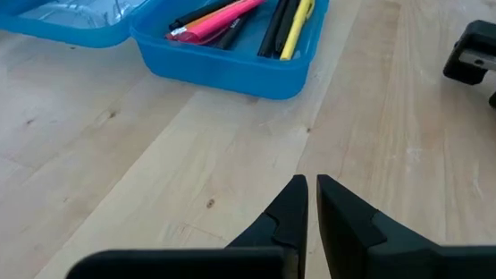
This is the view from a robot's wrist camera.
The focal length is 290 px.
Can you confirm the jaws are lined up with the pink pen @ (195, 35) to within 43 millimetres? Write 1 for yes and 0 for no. 0
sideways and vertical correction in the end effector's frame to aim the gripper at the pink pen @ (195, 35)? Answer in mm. 84 to the left and 50 up
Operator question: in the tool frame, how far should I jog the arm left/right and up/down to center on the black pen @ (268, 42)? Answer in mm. 22 to the left and 44 up
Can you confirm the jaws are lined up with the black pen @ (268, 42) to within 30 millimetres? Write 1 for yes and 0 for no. 0
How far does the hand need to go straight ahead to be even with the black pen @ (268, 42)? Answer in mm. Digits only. 167
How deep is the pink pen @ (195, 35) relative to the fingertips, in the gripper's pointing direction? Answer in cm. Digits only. 15.9
